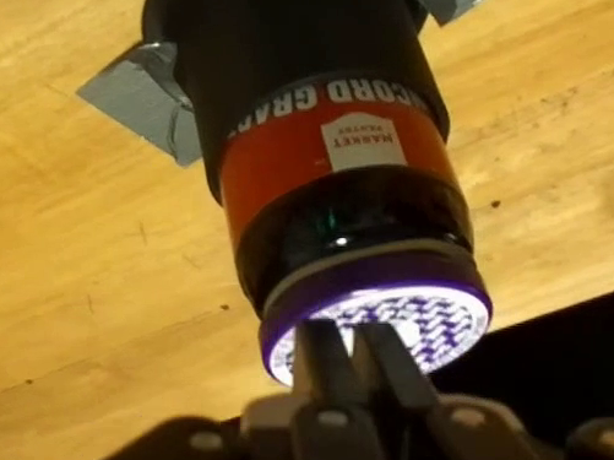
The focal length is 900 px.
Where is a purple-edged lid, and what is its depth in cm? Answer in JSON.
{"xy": [412, 288], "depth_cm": 23.6}
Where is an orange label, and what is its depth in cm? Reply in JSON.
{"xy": [347, 123], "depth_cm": 25.8}
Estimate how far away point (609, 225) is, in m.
0.506
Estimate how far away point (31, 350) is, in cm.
53.9
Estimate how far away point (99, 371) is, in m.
0.575
